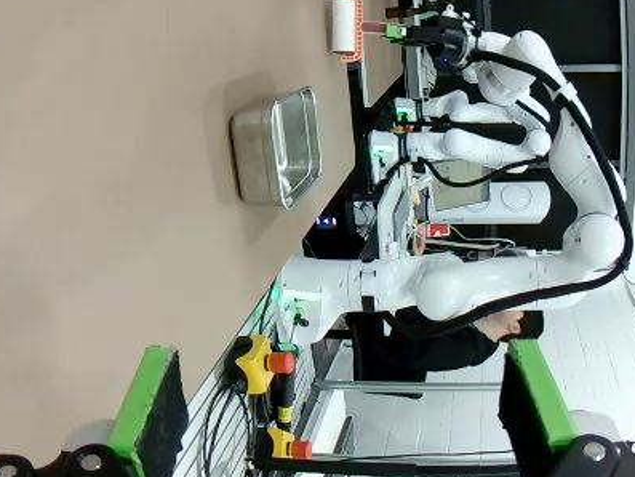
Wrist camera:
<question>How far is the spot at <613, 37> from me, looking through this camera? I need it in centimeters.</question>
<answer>388.3 centimeters</answer>
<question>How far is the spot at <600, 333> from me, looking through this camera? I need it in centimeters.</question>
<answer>359.7 centimeters</answer>
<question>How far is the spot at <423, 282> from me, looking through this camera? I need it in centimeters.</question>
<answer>112.0 centimeters</answer>
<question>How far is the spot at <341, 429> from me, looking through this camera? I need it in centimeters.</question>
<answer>152.6 centimeters</answer>
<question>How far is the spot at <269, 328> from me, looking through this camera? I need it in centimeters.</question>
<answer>116.1 centimeters</answer>
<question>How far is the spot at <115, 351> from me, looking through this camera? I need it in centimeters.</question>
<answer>42.6 centimeters</answer>
